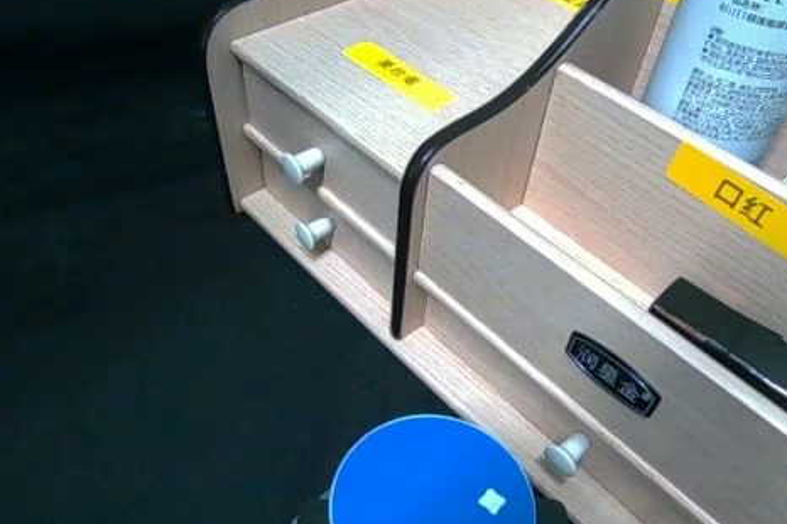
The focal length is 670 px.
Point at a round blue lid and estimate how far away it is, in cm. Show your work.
Pixel: (433, 511)
Edges: (330, 513), (534, 513)
Size in the image = 534 - 330 = 204 px
Real size ≈ 5.4 cm
Depth = focal length × real size / size in the image = 670 × 5.4 / 204 = 17.7 cm
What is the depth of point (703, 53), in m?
0.19
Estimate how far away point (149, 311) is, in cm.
27.6
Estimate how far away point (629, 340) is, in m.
0.17
